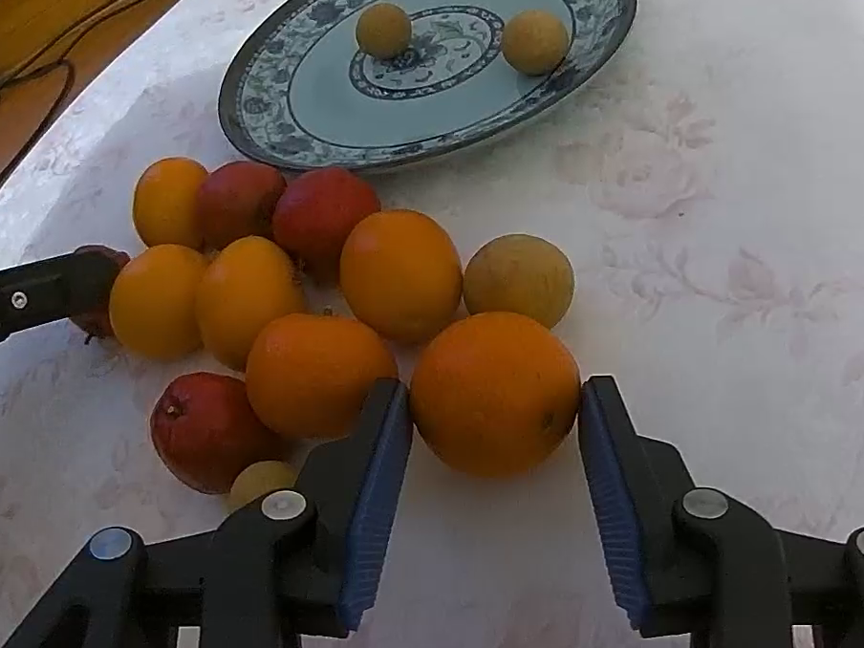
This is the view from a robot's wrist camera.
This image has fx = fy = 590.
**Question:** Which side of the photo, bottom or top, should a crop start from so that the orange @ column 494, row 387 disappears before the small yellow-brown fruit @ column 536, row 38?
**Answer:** bottom

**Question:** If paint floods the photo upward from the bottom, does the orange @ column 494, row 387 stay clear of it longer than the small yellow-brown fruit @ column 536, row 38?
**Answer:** no

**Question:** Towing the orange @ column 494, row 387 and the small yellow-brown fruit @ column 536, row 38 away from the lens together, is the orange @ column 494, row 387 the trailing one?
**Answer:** yes

